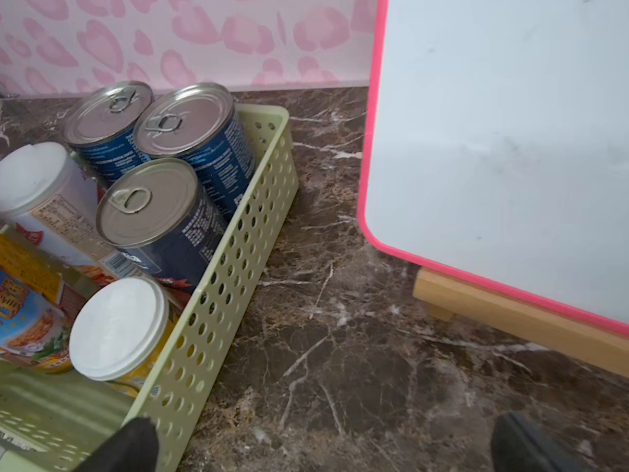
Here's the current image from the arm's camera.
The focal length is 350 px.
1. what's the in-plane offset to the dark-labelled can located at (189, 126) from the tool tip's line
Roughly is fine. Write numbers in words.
Left: one hundred eight millimetres, up: thirty-five millimetres.
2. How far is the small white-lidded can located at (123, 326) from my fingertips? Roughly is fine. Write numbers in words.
One hundred eighty-eight millimetres.
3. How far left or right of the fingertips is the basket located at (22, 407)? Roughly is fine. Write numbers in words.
Left: two hundred fifty-two millimetres.
